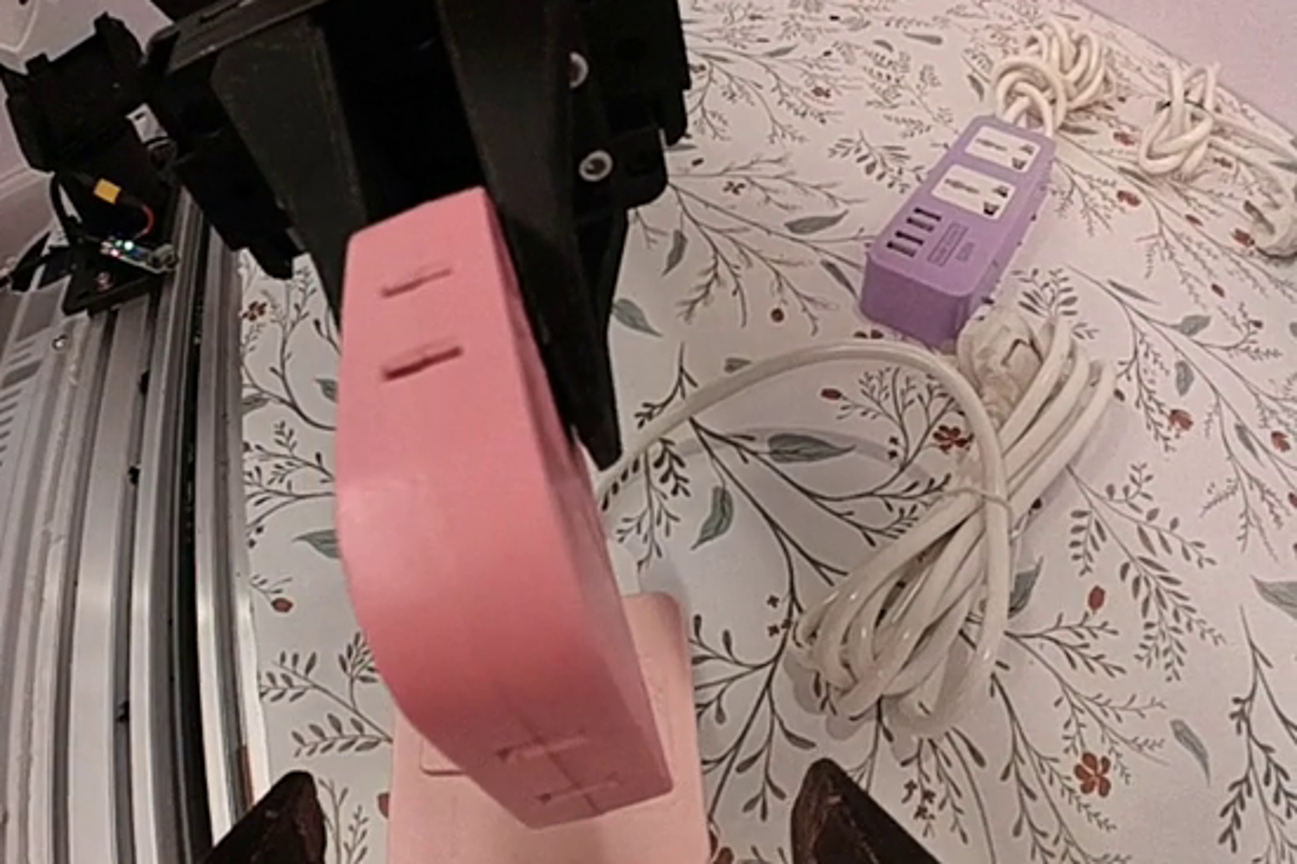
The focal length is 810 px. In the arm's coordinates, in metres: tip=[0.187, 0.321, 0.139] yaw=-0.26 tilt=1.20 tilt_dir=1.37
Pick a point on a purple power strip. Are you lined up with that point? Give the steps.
Purple power strip: pixel (938, 260)
Where the gripper would land if it went straight down: (556, 809)
Offset right in the picture ≈ 0.147 m
Offset up in the picture ≈ 0.219 m
Picture right, in the arm's axes = (cos(yaw), sin(yaw)) = (cos(-0.26), sin(-0.26)) = (0.966, -0.257)
Picture up, in the arm's axes = (-sin(yaw), cos(yaw)) = (0.257, 0.966)
Move = offset right · picture right + offset up · picture up = 0.147 · (0.966, -0.257) + 0.219 · (0.257, 0.966) = (0.198, 0.174) m
Goal = tip + move = (0.187, 0.321) + (0.198, 0.174) = (0.385, 0.495) m
Distance to move = √(0.198² + 0.174²) = 0.264 m
Lined up (within 0.02 m)? 0.264 ≥ 0.02, so no
